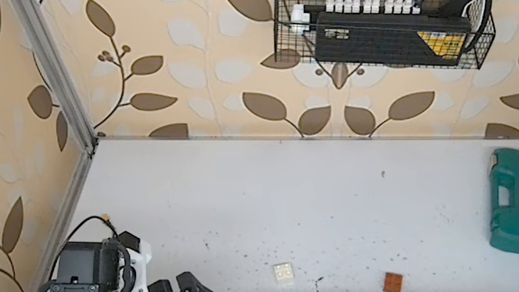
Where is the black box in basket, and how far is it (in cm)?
(448, 23), 83.6 cm
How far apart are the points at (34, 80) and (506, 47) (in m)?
0.960
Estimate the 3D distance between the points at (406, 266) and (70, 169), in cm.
80.2
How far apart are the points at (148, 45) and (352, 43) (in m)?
0.451
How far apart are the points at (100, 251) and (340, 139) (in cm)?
78.4
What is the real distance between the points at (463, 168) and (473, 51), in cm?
32.1
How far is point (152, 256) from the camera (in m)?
0.699
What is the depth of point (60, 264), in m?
0.542
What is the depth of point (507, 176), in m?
1.103
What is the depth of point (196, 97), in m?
1.178
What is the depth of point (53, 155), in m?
1.137
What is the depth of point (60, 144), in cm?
116.4
